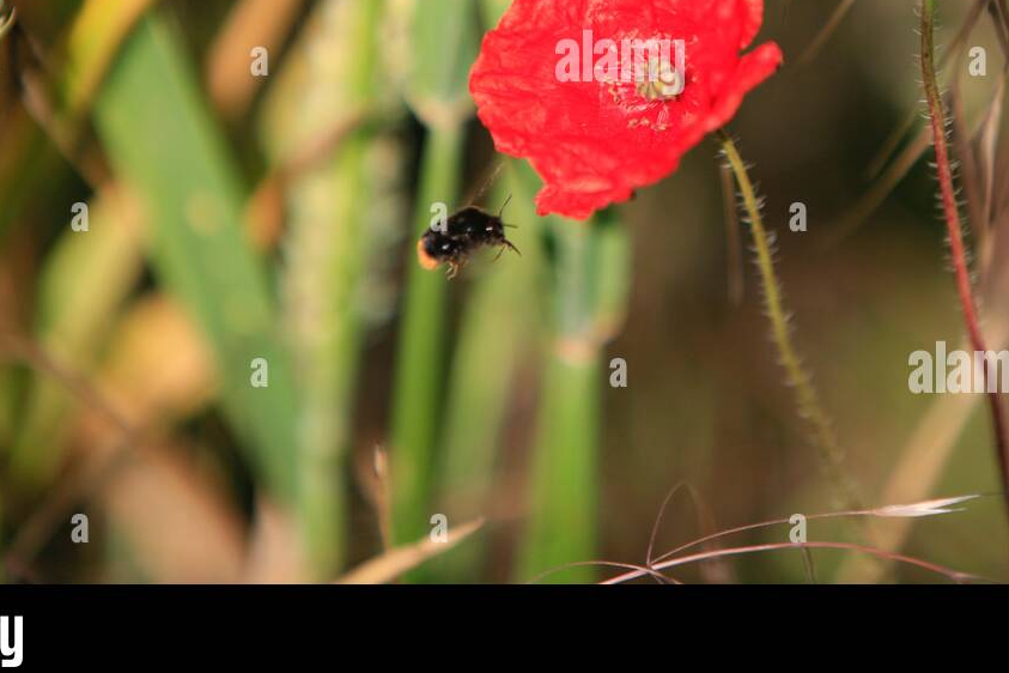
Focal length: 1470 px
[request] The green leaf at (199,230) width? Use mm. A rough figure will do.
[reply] 19 mm.
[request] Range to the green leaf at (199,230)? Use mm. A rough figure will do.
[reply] 265 mm.
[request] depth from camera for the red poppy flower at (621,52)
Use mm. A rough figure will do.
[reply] 231 mm.
